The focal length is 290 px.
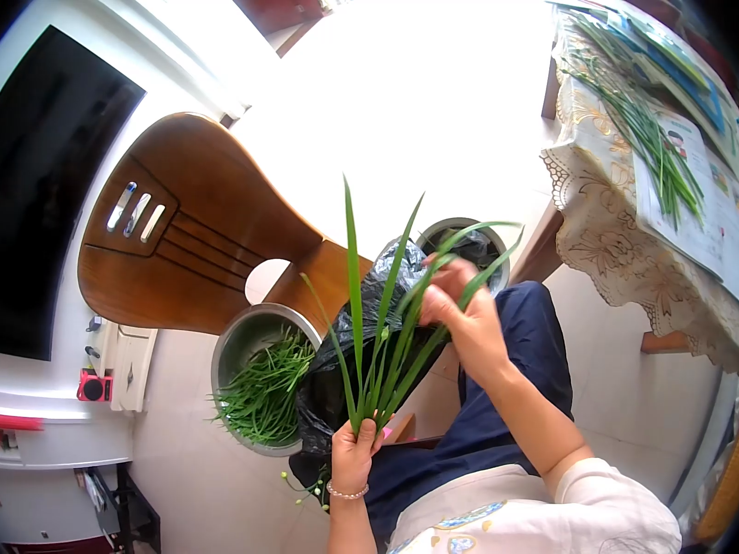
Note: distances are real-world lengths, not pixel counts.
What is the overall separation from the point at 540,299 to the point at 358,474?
17.03 inches

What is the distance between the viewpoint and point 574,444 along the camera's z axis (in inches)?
9.13

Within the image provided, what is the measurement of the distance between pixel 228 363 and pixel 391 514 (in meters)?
0.539

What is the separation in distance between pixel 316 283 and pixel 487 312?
1.583 feet

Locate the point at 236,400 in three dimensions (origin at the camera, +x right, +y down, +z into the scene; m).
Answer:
(-0.322, 0.297, 0.586)

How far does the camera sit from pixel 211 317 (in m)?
0.575

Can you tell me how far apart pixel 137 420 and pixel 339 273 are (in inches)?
90.71

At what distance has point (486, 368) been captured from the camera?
0.778 ft

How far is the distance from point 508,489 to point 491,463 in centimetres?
5.9

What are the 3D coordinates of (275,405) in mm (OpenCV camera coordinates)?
(-202, 275, 545)

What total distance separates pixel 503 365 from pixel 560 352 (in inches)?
11.71

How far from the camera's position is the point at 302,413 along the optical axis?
392mm

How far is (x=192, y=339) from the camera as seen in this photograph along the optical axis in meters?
1.366

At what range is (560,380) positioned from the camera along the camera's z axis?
393 mm

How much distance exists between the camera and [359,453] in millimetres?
290

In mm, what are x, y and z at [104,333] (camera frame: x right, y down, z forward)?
(-1571, 304, 1110)

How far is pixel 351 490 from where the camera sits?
0.273 m

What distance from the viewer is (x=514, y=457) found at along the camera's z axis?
0.333m
